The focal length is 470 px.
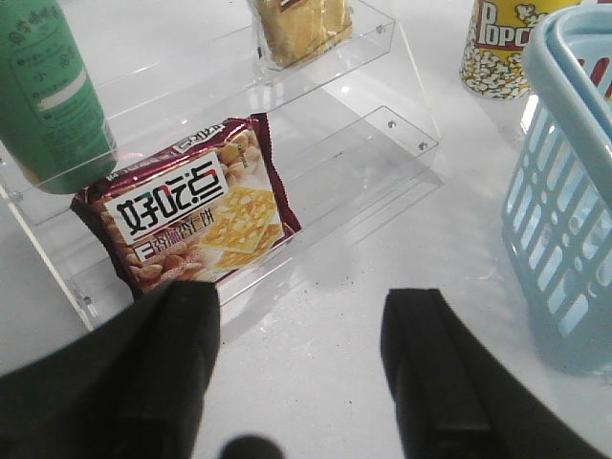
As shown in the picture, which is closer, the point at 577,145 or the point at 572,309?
the point at 577,145

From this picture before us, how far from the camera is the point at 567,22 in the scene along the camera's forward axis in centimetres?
31.9

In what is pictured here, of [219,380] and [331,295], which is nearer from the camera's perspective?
[219,380]

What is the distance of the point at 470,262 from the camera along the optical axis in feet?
1.344

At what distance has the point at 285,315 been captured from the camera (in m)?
0.376

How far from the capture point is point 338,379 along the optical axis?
0.344m

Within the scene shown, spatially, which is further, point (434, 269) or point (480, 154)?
point (480, 154)

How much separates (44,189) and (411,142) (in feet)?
1.149

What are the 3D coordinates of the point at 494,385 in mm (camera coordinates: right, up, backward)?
(31, -30, -79)

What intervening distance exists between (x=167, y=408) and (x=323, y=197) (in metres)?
0.386

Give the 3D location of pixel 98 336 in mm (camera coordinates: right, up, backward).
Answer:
(-38, -23, -86)

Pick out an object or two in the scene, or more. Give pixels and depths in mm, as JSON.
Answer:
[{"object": "popcorn cup", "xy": [497, 49], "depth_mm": 506}, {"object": "brown-red biscuit packet", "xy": [192, 216], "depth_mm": 328}, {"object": "green bottle", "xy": [49, 97], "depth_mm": 272}]

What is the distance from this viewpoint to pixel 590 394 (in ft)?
1.109

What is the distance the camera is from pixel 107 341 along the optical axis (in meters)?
0.084

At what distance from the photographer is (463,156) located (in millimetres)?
494

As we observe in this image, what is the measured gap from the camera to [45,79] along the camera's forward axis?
0.265 metres

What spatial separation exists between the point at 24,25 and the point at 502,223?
0.396 metres

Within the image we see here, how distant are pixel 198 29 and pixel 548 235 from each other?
524 mm
